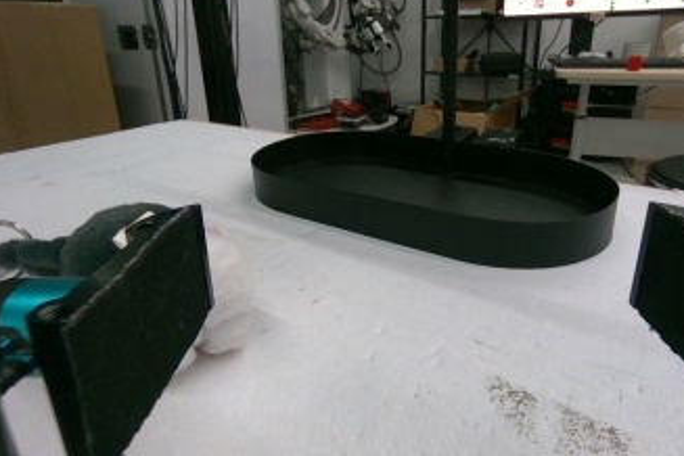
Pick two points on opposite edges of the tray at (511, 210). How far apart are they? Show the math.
Real size ≈ 25.1 cm
Edges: (254, 173), (610, 222)
Size in pixels = √((610 − 254)² + (222 − 173)²) = 359 px
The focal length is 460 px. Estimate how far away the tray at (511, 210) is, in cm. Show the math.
Depth = focal length × real size / size in pixels = 460 × 25.1 / 359 = 32.2 cm
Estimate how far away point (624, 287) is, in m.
0.242
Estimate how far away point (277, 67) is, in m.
2.653
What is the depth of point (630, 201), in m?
0.355
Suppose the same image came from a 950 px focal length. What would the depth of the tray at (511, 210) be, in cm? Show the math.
Depth = focal length × real size / size in pixels = 950 × 25.1 / 359 = 66.4 cm
